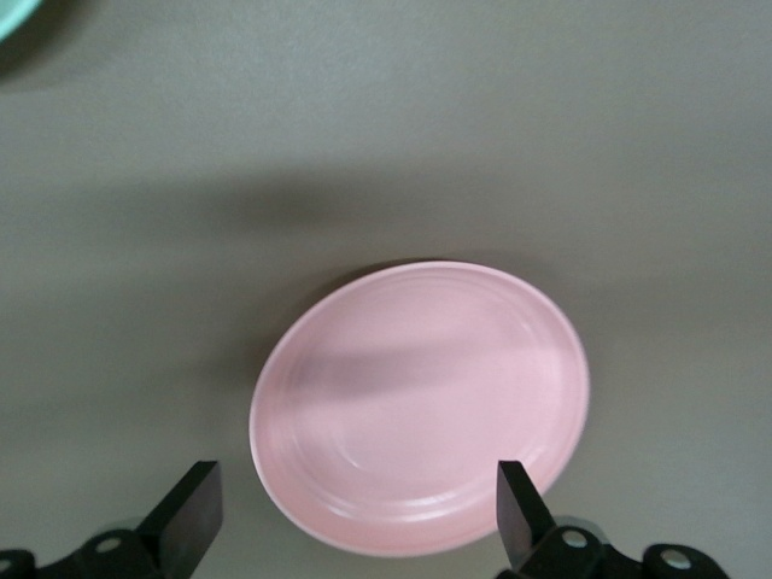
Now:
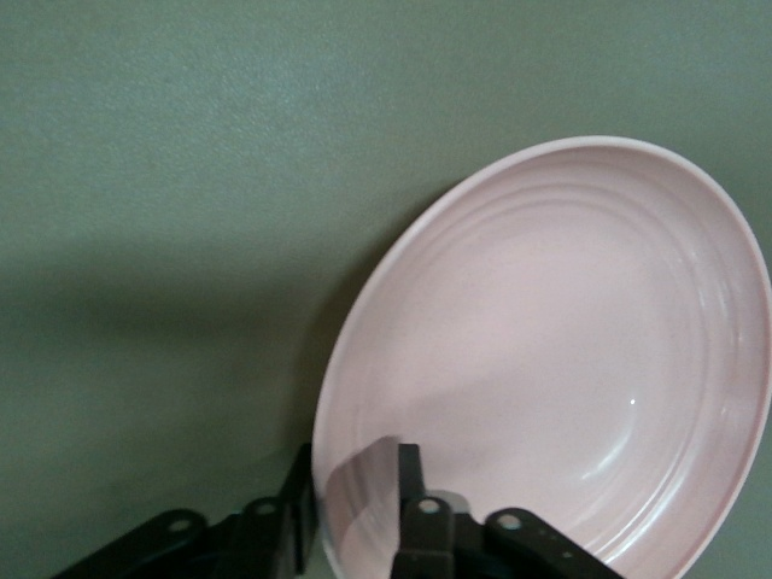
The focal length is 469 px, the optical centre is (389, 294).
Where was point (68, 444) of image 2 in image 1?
[141, 384]
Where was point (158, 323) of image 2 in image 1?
[189, 331]
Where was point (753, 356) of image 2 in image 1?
[574, 399]
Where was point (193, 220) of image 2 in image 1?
[211, 280]
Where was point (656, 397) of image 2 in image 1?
[507, 412]
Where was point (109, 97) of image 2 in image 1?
[171, 216]
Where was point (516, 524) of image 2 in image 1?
on the gripper
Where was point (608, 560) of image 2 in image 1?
[455, 504]
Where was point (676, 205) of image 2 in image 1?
[520, 299]
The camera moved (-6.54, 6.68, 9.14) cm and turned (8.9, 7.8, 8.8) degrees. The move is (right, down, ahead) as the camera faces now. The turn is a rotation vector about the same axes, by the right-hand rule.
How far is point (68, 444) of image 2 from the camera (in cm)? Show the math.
Same point in image 1: (141, 384)
Lens distortion: small
Corrected for the turn = (141, 384) rotated by (-8.9, -7.8, -8.8) degrees = (62, 523)
Parallax in y = 523 - 444 = 79 px
Pixels from centre = 523 - 294 = 229 px
Depth = (focal length · move down - pixels from centre · move ahead) / parallax = (469 · 6.68 - 229 · 9.14) / 79 = (3132.92 - 2093.06) / 79 = 1039.86 / 79 = 13.2 cm
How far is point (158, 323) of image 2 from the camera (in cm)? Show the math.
Same point in image 1: (189, 331)
Lens distortion: small
Corrected for the turn = (189, 331) rotated by (-8.9, -7.8, -8.8) degrees = (116, 450)
Parallax in y = 450 - 323 = 127 px
Pixels from centre = 450 - 294 = 156 px
Depth = (focal length · move down - pixels from centre · move ahead) / parallax = (469 · 6.68 - 156 · 9.14) / 127 = (3132.92 - 1425.84) / 127 = 1707.08 / 127 = 13.4 cm
